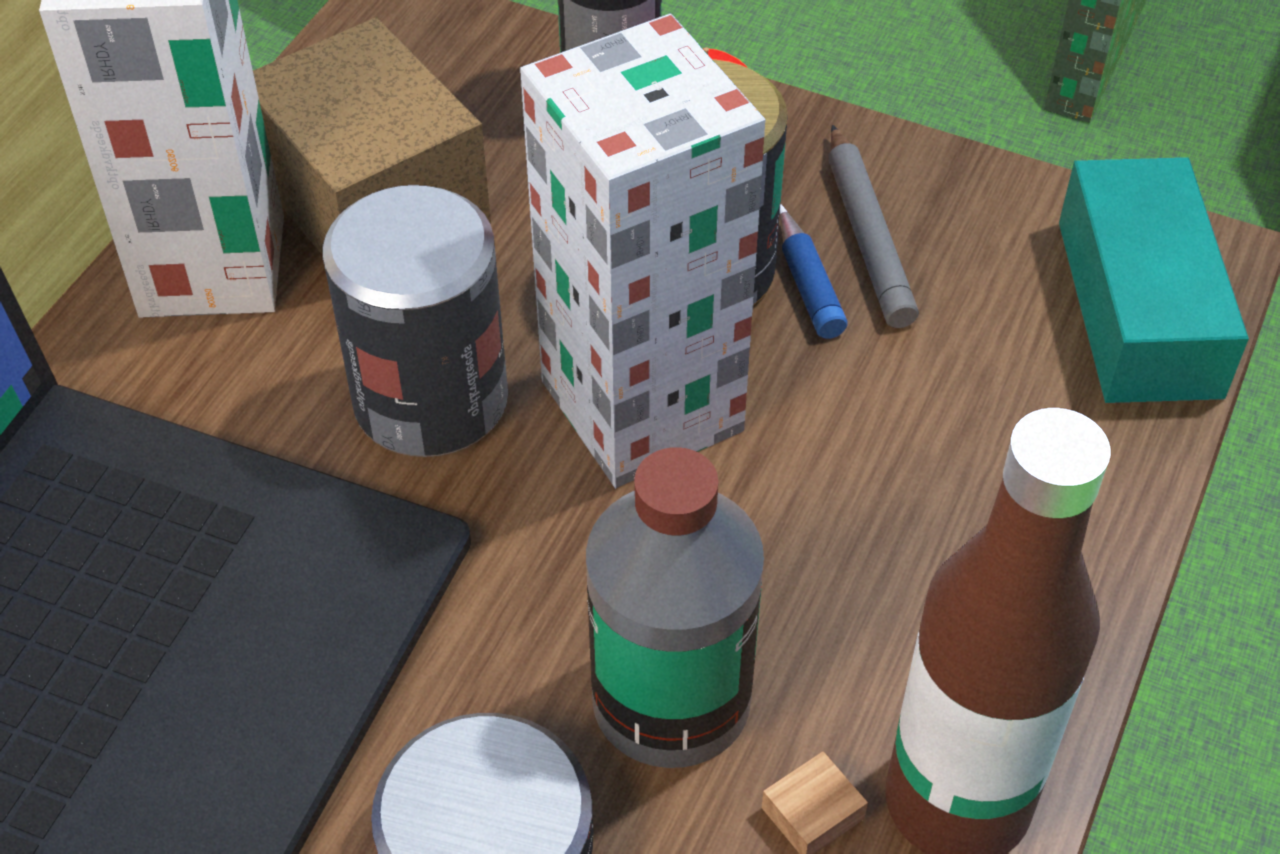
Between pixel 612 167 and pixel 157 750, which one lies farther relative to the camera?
pixel 157 750

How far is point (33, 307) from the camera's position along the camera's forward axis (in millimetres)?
1302

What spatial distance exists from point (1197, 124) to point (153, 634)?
192.6cm

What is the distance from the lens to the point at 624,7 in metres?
0.93

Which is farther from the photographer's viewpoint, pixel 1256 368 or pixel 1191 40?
pixel 1191 40

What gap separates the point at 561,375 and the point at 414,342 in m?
0.09

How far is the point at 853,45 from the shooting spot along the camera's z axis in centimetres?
248.5

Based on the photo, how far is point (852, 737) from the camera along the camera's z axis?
756mm

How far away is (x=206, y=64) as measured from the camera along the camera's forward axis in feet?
2.56

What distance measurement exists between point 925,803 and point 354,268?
0.32 m

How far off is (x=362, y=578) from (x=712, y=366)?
18.0 centimetres

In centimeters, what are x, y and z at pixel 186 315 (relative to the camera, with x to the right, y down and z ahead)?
(-22.6, -5.6, 90.5)

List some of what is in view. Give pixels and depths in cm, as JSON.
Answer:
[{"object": "box", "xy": [643, 240], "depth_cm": 72.0}, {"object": "bottle", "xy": [1002, 650], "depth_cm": 60.7}]

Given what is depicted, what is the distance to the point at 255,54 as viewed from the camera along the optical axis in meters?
2.48

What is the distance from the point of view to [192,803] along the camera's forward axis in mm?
725

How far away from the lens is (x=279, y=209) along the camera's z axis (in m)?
0.93

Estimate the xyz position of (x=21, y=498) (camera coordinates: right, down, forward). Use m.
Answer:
(-0.279, 0.032, 0.818)

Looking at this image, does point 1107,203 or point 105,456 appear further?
point 1107,203
